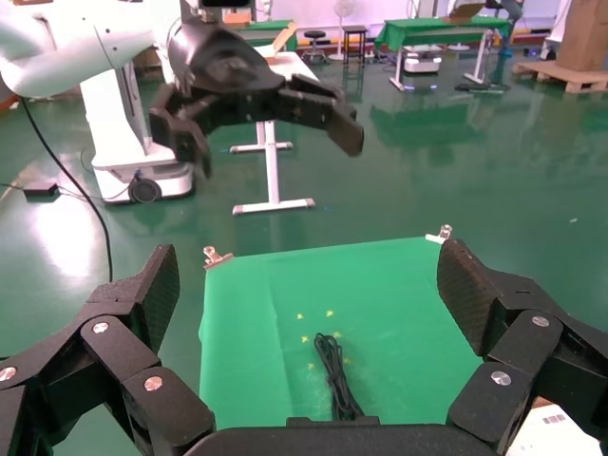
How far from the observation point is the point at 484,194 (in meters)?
1.238

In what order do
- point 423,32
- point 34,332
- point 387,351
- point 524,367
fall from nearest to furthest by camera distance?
point 524,367
point 387,351
point 34,332
point 423,32

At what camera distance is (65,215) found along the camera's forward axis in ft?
3.586

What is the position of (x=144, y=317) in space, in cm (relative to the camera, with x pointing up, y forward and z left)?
(-2.5, 11.1, 4.4)

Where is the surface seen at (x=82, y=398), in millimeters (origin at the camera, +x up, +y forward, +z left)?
(-40, 93, 52)

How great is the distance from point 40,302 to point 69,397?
869 mm

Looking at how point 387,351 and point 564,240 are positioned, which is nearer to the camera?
point 387,351

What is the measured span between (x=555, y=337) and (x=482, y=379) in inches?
1.05

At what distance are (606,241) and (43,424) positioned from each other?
123.0 centimetres

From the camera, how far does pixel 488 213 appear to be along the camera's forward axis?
3.772ft

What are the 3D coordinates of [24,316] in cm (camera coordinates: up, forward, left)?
(-17.3, 77.1, 54.6)

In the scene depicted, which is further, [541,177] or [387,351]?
[541,177]

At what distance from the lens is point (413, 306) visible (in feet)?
1.891

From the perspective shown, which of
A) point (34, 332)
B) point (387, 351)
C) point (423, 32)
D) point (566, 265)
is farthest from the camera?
point (423, 32)

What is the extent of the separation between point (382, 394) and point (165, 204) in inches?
35.42

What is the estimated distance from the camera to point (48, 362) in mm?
87

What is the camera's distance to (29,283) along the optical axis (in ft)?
2.803

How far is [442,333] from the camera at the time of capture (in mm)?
536

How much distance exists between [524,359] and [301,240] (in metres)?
0.951

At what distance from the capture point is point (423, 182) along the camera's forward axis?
130.7cm

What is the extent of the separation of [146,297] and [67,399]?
0.105 feet

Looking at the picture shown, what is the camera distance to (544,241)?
1.032 metres
